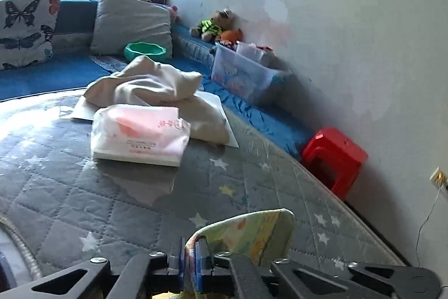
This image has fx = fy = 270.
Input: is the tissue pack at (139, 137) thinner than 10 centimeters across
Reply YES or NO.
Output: YES
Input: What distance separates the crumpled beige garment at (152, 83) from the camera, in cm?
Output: 45
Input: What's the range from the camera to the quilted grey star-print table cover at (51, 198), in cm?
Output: 26
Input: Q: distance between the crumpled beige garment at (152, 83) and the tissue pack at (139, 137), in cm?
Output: 17
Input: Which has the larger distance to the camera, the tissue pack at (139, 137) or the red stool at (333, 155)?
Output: red stool
